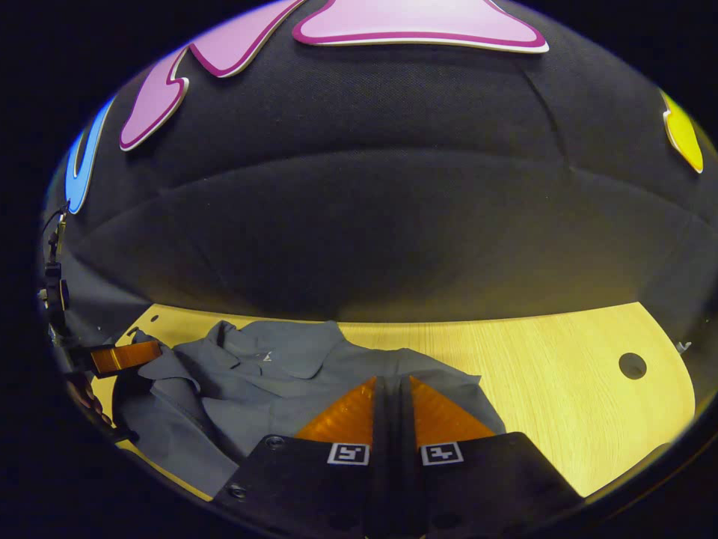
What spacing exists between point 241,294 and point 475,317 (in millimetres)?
305

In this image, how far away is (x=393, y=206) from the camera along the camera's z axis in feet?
0.534

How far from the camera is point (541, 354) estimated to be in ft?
0.689

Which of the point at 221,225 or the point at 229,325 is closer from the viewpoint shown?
the point at 221,225

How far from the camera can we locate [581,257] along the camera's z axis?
0.164 m

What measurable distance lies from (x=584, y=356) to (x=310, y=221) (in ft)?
1.165

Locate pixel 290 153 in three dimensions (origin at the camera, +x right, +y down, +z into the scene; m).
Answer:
(-0.048, -0.086, 0.138)

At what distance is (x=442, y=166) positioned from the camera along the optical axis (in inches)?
5.21

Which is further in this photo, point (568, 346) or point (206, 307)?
point (206, 307)

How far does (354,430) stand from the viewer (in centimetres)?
8.2

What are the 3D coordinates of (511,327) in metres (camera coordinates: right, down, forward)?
(0.201, 0.088, 0.264)

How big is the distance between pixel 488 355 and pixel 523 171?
0.750 ft

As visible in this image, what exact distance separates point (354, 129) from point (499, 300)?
243 mm

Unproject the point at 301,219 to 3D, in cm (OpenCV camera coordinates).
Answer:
(-4.6, -4.4, 18.2)

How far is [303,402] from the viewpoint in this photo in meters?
0.206

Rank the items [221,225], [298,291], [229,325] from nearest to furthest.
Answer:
[221,225] → [298,291] → [229,325]

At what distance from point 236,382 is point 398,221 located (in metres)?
0.279

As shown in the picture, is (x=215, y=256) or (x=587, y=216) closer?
(x=587, y=216)

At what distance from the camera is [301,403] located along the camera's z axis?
204mm

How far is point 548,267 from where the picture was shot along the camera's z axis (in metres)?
0.184

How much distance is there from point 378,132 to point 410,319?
240 mm

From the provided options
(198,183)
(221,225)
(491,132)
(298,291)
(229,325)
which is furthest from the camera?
(229,325)

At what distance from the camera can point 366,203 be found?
0.163 m
